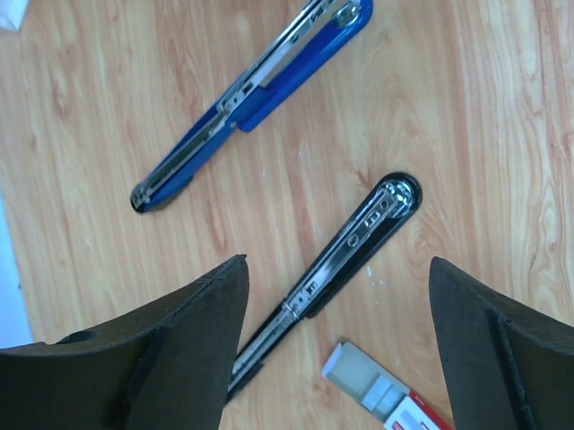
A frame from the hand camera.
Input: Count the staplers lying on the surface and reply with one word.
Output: Two
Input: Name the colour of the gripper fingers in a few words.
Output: Black or dark grey
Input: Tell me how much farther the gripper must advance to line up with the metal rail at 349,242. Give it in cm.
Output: 9.1 cm.
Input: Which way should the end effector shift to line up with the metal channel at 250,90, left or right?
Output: Left.
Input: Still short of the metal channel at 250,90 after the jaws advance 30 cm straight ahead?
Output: No.
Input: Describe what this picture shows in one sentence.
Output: Two opened-out staplers, one blue and one black, lie on a wooden surface near a small box of staples, with dark gripper fingers at the bottom of the view.
